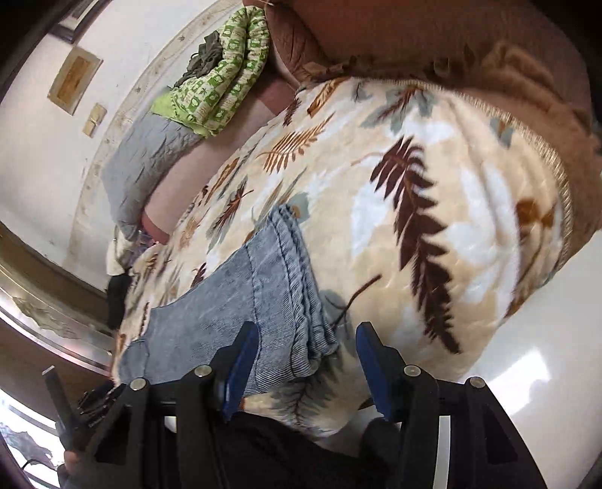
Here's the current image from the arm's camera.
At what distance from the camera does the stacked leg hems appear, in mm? 177 mm
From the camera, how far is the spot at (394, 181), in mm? 180 mm
